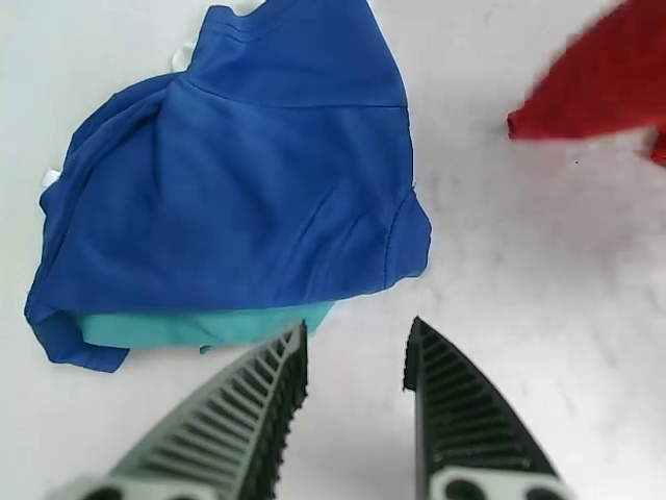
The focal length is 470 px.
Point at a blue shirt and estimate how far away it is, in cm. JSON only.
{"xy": [239, 177], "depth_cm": 26.1}
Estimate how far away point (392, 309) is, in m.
0.291
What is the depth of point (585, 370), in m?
0.267
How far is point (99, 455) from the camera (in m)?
0.336
